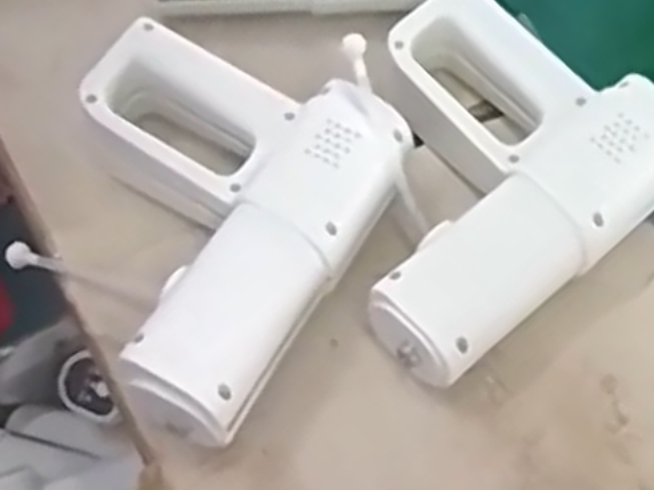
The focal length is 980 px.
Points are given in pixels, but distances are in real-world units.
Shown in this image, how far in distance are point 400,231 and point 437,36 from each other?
0.126m

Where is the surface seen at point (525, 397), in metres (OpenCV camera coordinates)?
(0.107, 0.082, 0.527)

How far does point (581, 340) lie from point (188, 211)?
9.18 inches

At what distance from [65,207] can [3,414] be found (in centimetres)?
44.6

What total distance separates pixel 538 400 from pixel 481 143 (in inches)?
5.97

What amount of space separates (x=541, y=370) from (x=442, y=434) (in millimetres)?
67

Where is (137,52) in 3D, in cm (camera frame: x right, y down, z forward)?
(-11.3, -11.5, 59.1)

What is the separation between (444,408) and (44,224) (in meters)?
0.250

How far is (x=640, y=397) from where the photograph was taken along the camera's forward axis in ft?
1.715

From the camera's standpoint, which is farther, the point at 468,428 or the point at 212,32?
the point at 212,32

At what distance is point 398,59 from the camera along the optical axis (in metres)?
0.590

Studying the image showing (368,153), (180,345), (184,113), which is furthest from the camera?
(184,113)

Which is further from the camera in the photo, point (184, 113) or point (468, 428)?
point (184, 113)

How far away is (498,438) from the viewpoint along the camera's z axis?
0.515 metres

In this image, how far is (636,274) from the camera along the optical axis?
56.7 cm

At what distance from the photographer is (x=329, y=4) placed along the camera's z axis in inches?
25.76

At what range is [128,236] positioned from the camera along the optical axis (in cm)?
57.2

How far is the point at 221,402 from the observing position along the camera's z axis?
18.77 inches

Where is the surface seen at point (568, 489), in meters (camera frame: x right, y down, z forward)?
(0.123, 0.125, 0.499)

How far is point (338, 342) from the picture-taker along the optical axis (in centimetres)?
53.4

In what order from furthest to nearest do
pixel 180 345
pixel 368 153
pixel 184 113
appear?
pixel 184 113 > pixel 368 153 > pixel 180 345

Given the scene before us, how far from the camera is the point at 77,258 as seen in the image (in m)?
0.568
